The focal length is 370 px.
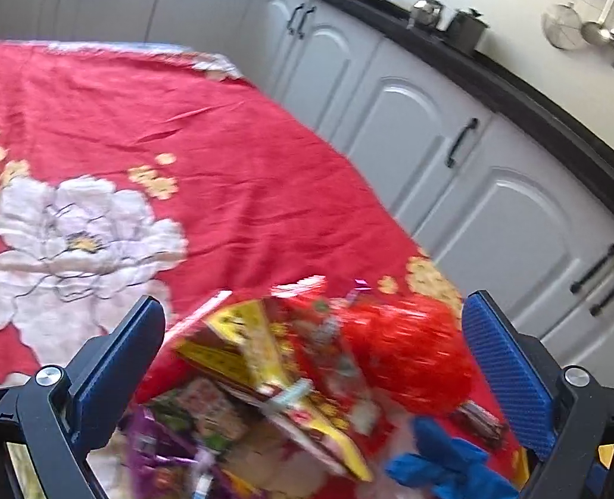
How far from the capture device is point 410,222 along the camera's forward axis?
0.880m

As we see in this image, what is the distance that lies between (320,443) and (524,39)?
1.387m

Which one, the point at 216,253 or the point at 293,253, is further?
the point at 293,253

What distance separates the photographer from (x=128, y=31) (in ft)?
3.806

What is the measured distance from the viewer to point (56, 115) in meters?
0.293

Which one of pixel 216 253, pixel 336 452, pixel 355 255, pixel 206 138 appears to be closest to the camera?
pixel 336 452

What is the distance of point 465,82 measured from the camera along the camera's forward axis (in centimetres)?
67.8

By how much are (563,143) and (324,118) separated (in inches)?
28.40

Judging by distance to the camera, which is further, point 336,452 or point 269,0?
point 269,0

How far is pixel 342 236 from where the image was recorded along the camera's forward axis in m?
0.352

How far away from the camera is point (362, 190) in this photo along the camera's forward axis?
1.342 ft

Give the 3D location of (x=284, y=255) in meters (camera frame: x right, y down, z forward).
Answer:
(-0.019, 0.005, 0.302)

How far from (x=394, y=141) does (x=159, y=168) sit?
0.700 m

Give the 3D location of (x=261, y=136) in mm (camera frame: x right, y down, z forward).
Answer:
(-53, -132, 414)

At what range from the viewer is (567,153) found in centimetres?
53.2

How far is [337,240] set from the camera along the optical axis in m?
0.345

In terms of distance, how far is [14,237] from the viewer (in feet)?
0.627

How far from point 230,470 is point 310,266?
180mm

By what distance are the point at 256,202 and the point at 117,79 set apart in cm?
26.5

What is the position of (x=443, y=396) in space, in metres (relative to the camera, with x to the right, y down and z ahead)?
(0.075, 0.084, 0.184)

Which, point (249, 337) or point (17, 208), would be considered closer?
point (249, 337)

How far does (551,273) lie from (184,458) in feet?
2.320

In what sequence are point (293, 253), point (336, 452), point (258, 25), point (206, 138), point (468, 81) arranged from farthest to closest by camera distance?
point (258, 25) > point (468, 81) > point (206, 138) > point (293, 253) > point (336, 452)
